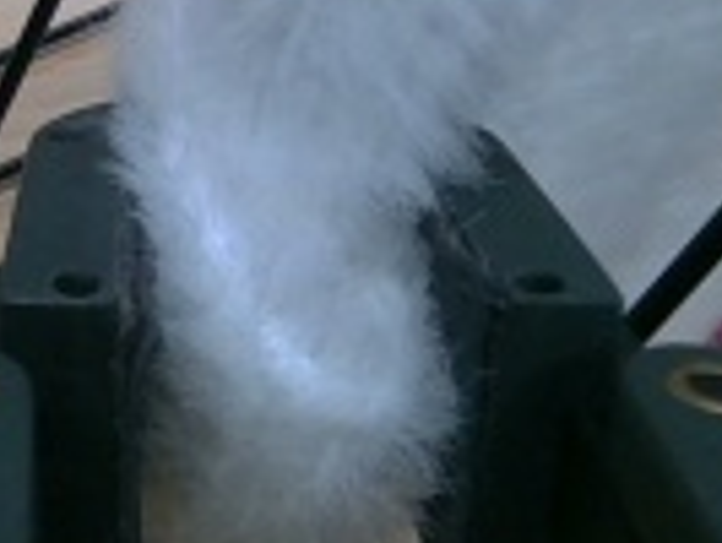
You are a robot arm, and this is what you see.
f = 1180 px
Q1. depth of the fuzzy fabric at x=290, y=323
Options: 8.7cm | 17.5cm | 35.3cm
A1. 8.7cm

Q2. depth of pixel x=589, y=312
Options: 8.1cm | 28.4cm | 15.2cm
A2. 8.1cm

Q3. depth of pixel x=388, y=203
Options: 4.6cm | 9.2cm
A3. 9.2cm

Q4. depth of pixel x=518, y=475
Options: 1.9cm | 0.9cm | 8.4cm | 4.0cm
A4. 8.4cm

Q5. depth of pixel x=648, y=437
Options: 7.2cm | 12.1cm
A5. 7.2cm

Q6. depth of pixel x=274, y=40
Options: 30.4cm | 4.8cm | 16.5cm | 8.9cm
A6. 8.9cm

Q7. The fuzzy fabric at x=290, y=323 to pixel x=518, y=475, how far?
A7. 1.8cm

